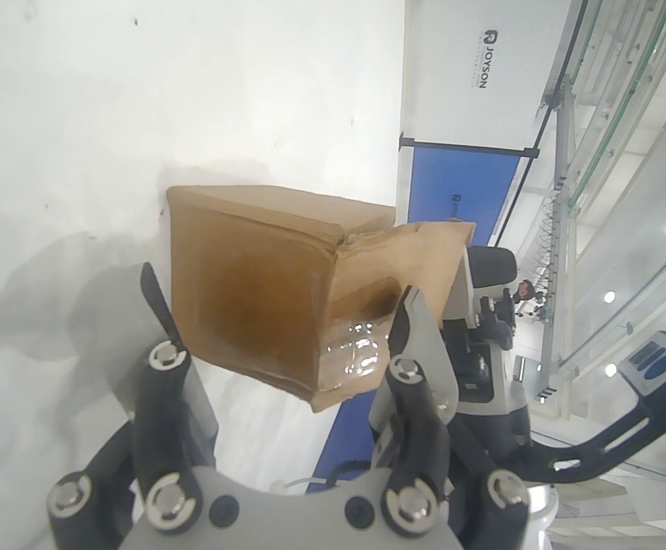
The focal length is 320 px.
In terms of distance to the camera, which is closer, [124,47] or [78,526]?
[78,526]

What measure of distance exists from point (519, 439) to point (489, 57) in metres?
3.101

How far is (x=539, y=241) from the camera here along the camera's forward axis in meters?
5.664

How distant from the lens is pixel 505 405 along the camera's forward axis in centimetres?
19.2

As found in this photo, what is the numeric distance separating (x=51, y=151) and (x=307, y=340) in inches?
4.01

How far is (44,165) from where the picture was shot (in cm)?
8.4

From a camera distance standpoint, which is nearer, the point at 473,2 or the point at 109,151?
the point at 109,151

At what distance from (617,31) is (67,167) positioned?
5.456 m

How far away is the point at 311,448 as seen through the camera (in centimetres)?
49.8

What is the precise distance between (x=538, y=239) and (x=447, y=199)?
3007 millimetres

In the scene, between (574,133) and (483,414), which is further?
(574,133)

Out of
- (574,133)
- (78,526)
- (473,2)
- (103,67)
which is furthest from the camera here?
(574,133)

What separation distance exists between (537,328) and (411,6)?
6225mm

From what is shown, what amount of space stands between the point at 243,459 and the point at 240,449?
1.8 cm

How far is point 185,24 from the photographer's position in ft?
0.389

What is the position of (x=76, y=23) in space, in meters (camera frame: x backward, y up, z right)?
(-0.083, 0.074, -0.075)

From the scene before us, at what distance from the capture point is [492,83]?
8.750 feet

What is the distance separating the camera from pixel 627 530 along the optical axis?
175.20 inches

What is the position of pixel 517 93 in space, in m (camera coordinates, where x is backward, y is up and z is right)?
(-2.648, 1.416, 1.439)

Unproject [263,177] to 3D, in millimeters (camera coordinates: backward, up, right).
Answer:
(-195, 60, -43)

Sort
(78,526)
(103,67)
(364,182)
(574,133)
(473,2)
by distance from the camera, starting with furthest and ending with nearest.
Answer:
(574,133) → (473,2) → (364,182) → (103,67) → (78,526)

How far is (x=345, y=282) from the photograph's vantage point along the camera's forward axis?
11.4 centimetres

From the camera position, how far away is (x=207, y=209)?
11.9cm
